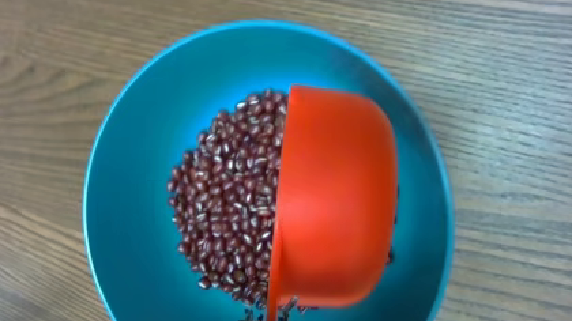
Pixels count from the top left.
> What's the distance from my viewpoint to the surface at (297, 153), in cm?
10.3 cm.
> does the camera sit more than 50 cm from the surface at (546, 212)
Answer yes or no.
No.
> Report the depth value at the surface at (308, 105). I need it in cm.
11.1 cm.
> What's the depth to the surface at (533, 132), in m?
0.242 m.
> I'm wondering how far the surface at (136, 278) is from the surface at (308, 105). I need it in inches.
6.1 in.
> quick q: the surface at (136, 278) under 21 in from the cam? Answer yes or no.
Yes.
